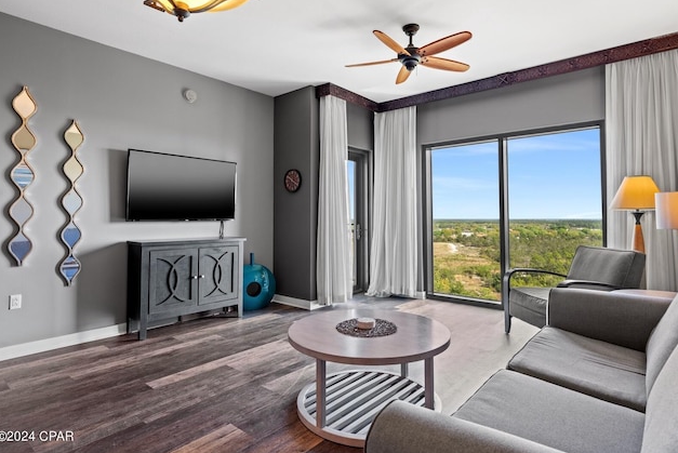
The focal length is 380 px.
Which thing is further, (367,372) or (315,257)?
(315,257)

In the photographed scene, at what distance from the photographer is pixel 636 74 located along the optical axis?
3.50 metres

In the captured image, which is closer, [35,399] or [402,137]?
[35,399]

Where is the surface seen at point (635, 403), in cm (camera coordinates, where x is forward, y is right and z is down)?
(131, 103, 62)

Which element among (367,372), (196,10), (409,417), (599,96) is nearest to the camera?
(409,417)

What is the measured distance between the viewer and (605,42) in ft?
11.4

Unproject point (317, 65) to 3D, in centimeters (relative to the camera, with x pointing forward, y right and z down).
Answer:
(398, -23, -170)

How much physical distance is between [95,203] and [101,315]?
39.9 inches

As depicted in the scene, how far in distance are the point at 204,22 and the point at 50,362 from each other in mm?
2892

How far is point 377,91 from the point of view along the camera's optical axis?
485 cm

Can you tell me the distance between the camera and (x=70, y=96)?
3.26 m

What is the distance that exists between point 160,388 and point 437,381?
178 centimetres

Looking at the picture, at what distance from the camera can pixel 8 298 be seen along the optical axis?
294 centimetres

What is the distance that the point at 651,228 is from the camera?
134 inches

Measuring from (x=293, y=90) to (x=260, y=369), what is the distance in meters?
3.42

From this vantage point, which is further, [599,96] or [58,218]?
[599,96]

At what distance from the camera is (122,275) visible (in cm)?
358

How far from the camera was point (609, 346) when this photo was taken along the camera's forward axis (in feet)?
6.07

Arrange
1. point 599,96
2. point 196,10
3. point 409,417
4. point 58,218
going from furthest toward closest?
point 599,96 → point 58,218 → point 196,10 → point 409,417

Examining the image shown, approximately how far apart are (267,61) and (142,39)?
1.13 m

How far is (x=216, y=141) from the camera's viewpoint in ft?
14.2

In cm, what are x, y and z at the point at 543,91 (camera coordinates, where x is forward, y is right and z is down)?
(412, 224, -148)

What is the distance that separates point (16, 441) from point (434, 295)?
429 cm
